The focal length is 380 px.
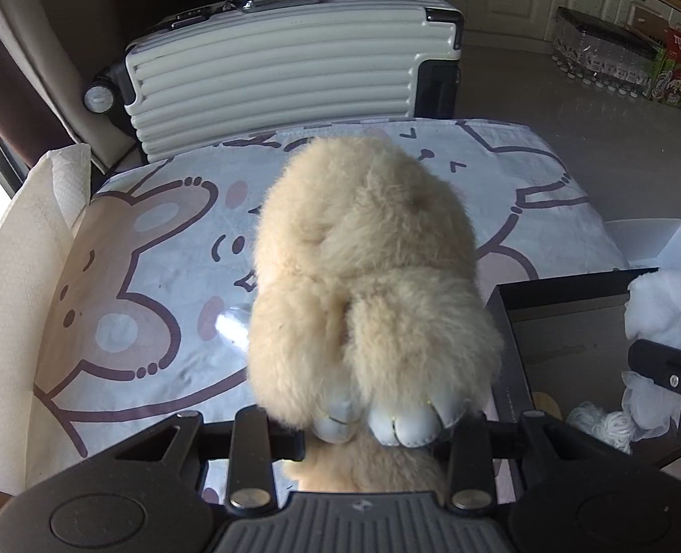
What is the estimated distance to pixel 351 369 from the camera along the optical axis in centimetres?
8.5

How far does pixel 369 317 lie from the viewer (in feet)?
0.28

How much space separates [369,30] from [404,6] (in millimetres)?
61

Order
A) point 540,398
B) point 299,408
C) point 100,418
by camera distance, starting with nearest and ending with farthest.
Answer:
point 299,408 < point 540,398 < point 100,418

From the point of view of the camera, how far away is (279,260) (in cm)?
10.1

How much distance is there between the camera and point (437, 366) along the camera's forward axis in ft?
0.27

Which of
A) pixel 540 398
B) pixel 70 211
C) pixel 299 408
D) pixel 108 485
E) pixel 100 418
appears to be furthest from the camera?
pixel 70 211

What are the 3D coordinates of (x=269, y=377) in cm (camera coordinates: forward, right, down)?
(9.0, -1.8, 2.5)

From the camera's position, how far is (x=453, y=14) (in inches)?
15.79

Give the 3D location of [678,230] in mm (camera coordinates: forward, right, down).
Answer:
(493, 639, -103)

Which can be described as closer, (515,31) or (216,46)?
(216,46)

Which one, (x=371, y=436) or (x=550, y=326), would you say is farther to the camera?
(x=550, y=326)

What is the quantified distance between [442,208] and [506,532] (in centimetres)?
8.7

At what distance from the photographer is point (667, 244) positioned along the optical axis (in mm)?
525

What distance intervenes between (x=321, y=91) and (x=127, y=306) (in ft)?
1.23

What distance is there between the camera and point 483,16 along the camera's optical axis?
1068 millimetres

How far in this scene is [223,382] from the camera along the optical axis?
31.4 cm

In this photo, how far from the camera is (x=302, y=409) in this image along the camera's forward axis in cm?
8.7

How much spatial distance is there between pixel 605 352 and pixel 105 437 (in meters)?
0.50

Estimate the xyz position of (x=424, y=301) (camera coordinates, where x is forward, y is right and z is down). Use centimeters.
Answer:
(8.8, 2.0, 0.6)

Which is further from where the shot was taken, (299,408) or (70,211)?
(70,211)

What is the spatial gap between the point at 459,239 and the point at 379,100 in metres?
0.47

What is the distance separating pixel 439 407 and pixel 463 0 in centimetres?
145.3
